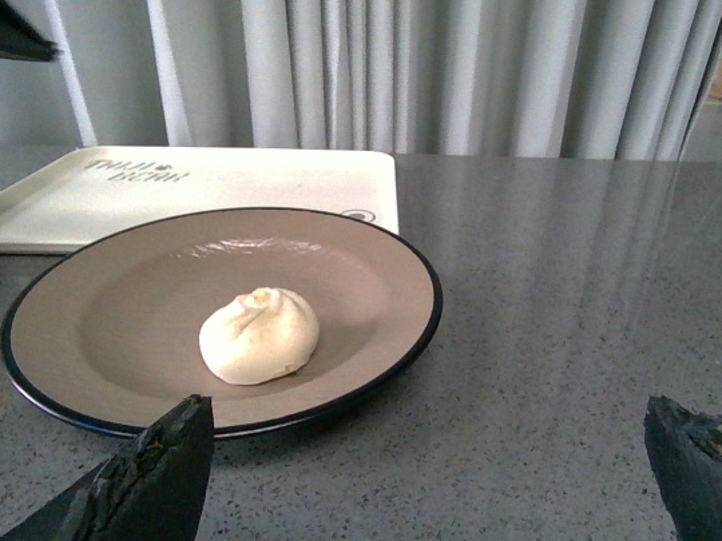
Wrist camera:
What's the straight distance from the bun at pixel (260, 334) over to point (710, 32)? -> ~0.650 meters
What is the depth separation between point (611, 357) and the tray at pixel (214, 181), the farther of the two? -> ~0.278 meters
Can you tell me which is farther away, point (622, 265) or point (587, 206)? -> point (587, 206)
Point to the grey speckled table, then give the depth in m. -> (588, 313), 0.365 meters
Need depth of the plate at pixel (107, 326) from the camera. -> ~0.294 meters
